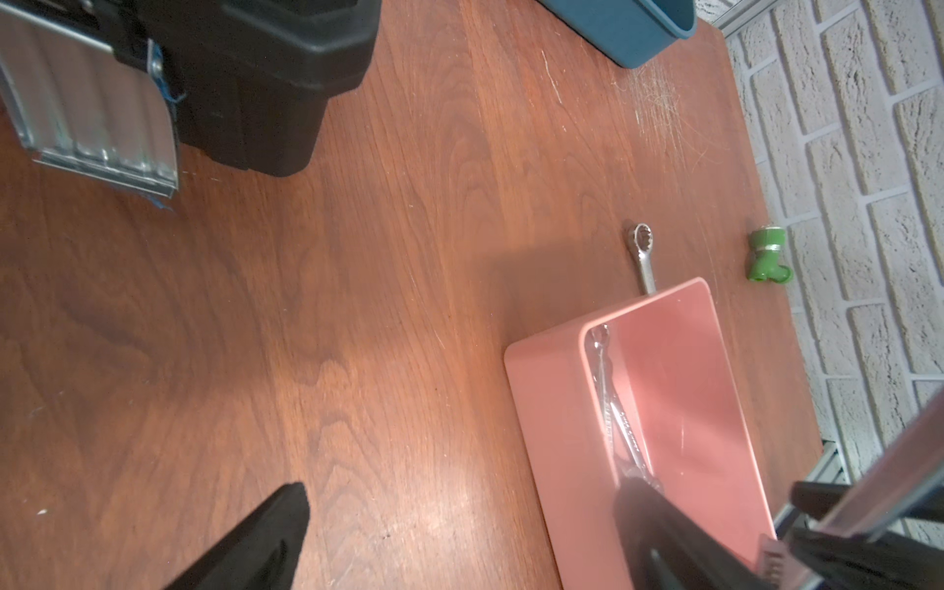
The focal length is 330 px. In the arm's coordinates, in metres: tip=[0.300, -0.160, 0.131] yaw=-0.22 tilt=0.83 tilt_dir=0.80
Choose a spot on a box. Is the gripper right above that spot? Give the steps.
Box: at (552, 435)
Where the gripper would land: (369, 428)
Error right in the picture ≈ 0.111 m
Error up in the picture ≈ -0.008 m
Picture right, in the arm's axes = (cos(yaw), sin(yaw)) = (cos(-0.22), sin(-0.22)) = (0.976, -0.218)
Picture up, in the arm's axes = (-sin(yaw), cos(yaw)) = (0.218, 0.976)
Move = error right * picture right + error up * picture up = 0.111 * (0.976, -0.218) + (-0.008) * (0.218, 0.976) = (0.107, -0.032) m
New position = tip + move = (0.300, -0.160) + (0.107, -0.032) = (0.407, -0.192) m
Length of the move = sqrt(0.107^2 + (-0.032)^2) = 0.112 m
Lined up (within 0.02 m)? 0.112 >= 0.02, so no
